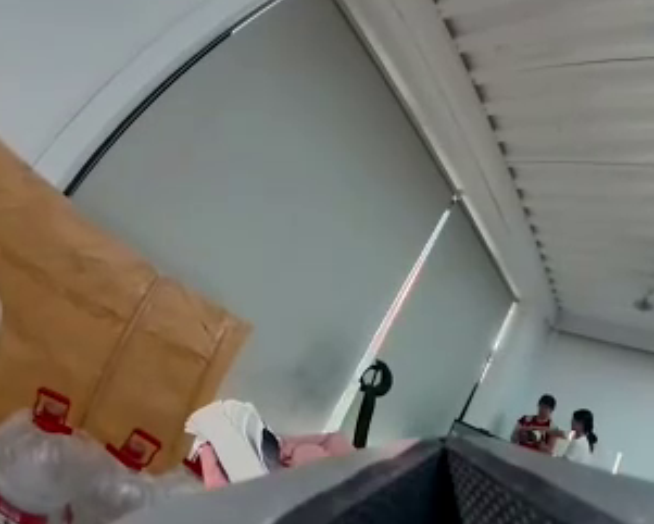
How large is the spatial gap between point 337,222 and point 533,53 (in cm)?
140.4

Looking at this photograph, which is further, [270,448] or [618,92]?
[618,92]

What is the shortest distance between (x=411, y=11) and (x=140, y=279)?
1719 mm

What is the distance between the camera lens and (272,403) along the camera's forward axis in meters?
1.578

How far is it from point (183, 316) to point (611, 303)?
3.796 meters

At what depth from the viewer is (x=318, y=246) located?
1.664 m

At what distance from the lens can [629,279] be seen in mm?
2178

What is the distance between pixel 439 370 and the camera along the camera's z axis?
240.8cm

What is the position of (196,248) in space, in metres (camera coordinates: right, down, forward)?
(-0.515, -0.053, 1.340)

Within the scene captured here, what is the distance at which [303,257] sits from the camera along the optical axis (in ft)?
5.319

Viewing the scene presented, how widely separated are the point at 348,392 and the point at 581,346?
3246 millimetres

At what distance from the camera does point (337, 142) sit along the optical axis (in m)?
1.660

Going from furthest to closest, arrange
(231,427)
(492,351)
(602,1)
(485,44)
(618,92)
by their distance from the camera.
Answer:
(492,351) > (485,44) > (618,92) > (602,1) > (231,427)

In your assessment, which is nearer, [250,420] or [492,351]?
[250,420]

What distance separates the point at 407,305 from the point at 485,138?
1.266 metres

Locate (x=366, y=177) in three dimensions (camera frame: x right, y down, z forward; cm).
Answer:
(20.0, -46.6, 178.7)

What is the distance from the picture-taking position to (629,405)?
238.0 centimetres

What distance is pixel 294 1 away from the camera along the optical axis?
55.27 inches

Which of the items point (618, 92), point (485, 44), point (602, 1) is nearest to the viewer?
point (602, 1)

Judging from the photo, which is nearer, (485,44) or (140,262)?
(140,262)

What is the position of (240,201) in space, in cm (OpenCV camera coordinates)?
(-36.6, -25.1, 142.0)

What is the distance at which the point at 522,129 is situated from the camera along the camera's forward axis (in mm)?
1810

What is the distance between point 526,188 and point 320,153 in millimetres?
1670
